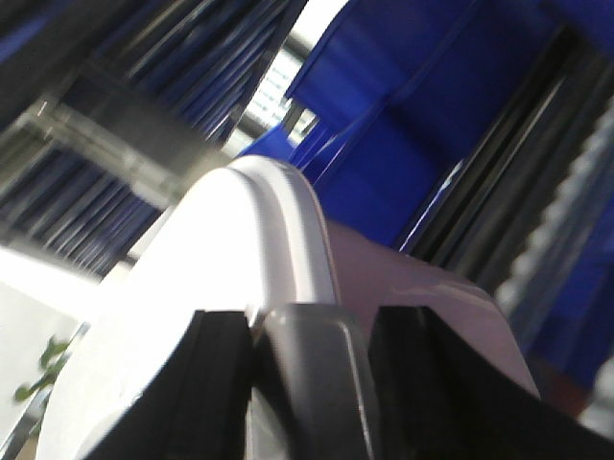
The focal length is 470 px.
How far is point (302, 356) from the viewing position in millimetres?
102

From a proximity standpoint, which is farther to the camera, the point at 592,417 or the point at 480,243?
the point at 480,243

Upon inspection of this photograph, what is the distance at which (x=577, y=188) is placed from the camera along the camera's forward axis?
503mm

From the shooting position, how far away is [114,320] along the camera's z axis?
0.219m

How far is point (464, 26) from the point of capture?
29.52 inches

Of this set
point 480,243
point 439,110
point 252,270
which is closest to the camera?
point 252,270

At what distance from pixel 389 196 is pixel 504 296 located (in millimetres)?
388

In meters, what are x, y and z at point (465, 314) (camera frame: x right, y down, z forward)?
(0.073, 0.046, 0.219)

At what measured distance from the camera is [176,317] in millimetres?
172

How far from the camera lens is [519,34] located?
0.748 m

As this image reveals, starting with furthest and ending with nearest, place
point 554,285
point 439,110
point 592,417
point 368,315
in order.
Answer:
point 439,110 > point 554,285 > point 592,417 > point 368,315

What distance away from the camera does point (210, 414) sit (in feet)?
0.253

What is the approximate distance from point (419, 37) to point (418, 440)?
854mm

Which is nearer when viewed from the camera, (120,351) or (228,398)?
(228,398)

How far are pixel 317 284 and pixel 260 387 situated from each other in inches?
1.18

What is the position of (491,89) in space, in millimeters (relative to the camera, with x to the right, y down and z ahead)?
(303, -206, 783)

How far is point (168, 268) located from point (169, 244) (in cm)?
1.4

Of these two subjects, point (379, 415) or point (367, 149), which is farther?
point (367, 149)

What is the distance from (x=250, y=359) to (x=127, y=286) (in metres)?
0.148

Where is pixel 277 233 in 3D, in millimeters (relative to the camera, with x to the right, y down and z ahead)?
(-9, 5, 141)

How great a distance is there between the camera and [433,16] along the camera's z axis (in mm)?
808

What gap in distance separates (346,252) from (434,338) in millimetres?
88

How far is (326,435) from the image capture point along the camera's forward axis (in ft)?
0.304
